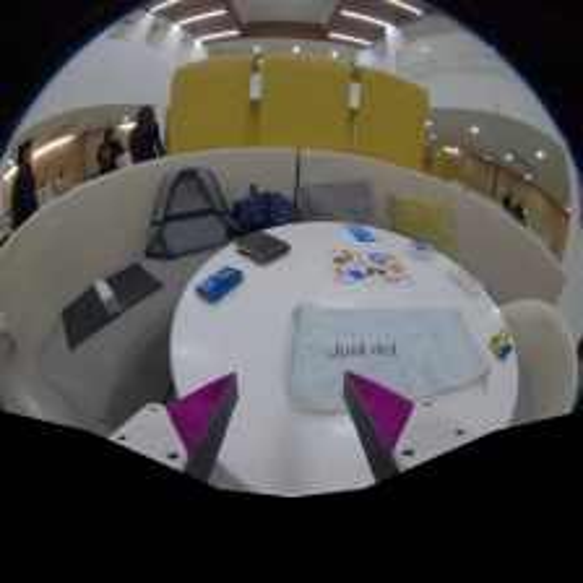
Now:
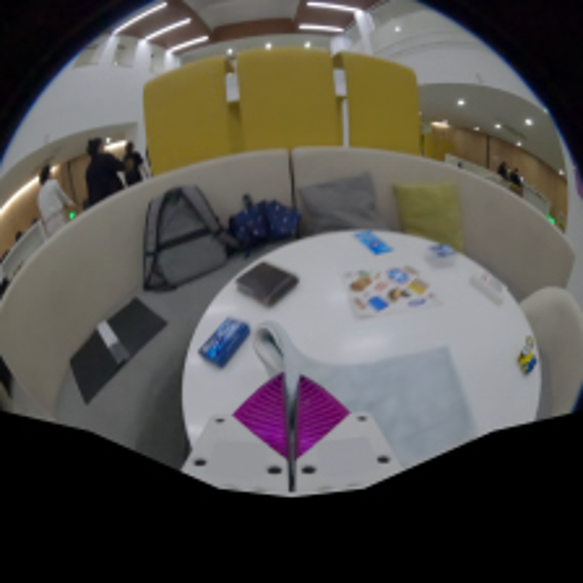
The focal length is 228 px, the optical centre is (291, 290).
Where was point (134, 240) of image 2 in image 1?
[143, 210]
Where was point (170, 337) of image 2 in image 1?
[164, 298]
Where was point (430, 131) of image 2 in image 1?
[441, 155]
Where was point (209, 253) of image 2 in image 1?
[211, 231]
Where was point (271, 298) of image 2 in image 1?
[265, 257]
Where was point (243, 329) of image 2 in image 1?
[237, 275]
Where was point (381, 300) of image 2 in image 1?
[359, 273]
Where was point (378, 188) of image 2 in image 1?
[376, 196]
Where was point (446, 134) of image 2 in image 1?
[456, 160]
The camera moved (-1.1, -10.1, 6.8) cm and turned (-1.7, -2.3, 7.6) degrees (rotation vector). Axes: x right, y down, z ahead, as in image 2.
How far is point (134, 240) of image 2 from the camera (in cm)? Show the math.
In image 1: (143, 210)
Lens distortion: too large to triangulate
Estimated depth: about 90.0 cm
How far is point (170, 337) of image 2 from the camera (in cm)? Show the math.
In image 1: (164, 298)
Lens distortion: too large to triangulate
Estimated depth: about 72.6 cm
